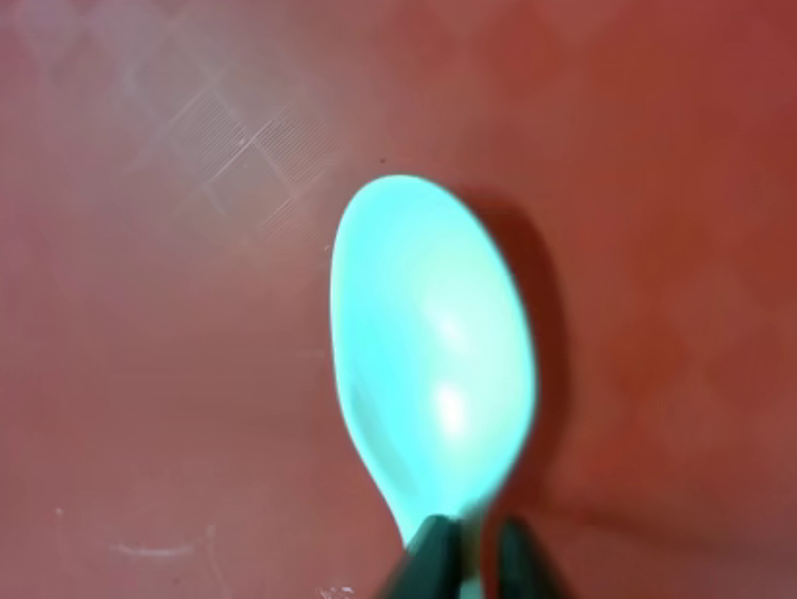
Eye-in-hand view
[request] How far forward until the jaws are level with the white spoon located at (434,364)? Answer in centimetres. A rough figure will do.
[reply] 1 centimetre
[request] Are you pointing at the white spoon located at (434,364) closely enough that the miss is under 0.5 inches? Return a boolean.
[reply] false
